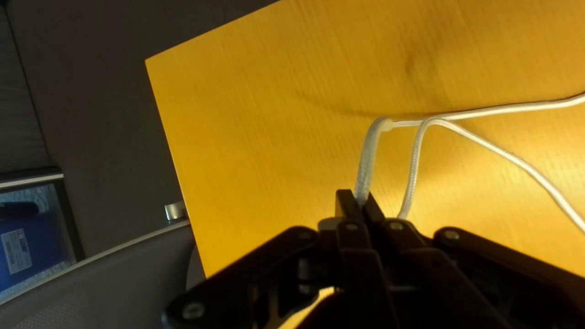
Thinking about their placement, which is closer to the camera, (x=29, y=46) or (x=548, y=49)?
(x=548, y=49)

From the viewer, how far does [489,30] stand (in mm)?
275

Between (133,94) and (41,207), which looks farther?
(41,207)

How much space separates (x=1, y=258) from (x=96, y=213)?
0.451 meters

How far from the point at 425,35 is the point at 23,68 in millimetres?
2202

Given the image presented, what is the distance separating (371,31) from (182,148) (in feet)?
0.768

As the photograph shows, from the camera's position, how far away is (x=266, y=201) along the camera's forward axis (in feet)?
1.168

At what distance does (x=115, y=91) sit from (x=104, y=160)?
14.01 inches

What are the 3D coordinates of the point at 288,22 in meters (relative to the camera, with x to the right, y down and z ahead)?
(-0.005, -0.140, 0.327)

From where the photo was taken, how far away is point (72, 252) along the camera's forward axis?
1833 mm

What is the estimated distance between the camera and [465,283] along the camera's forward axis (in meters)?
0.090

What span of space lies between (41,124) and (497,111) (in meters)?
2.166

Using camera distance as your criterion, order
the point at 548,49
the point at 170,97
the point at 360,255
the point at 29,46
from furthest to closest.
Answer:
the point at 29,46 > the point at 170,97 > the point at 548,49 > the point at 360,255

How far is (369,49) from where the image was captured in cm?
30.6

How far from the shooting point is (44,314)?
34.2 cm

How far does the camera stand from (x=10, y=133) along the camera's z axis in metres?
1.690

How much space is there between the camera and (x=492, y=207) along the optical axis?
0.948ft

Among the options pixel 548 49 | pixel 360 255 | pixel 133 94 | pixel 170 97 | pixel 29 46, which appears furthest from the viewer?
pixel 29 46

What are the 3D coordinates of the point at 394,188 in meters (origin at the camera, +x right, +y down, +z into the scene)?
(0.094, 0.020, 0.313)

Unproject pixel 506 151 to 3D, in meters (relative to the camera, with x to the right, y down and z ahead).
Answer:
(0.177, -0.013, 0.281)

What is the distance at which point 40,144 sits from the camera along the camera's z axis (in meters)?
1.802

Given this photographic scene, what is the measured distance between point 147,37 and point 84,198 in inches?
36.30

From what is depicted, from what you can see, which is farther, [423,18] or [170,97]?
[170,97]
